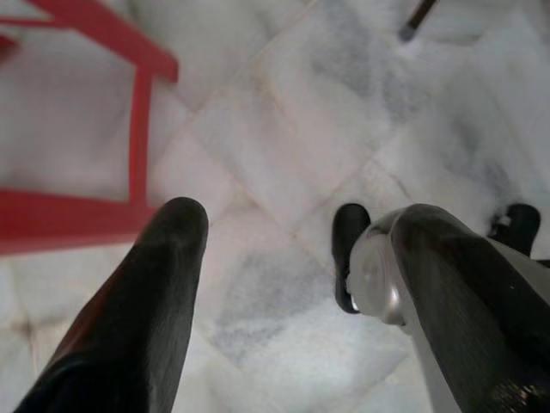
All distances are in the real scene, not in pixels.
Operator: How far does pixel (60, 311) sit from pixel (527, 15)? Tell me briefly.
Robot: approx 39.6 inches
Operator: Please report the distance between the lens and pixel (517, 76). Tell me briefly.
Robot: Approximately 24.2 inches.
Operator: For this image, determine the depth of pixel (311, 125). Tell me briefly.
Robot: Looks like 24.5 inches.
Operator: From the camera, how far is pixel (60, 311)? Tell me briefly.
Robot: 25.5 inches or so.
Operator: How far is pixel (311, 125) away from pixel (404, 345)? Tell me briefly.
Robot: Roughly 17.3 inches.
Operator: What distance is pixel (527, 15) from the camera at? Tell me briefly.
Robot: 23.9 inches or so.
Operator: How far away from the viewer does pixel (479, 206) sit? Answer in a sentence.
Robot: It's about 24.7 inches away.
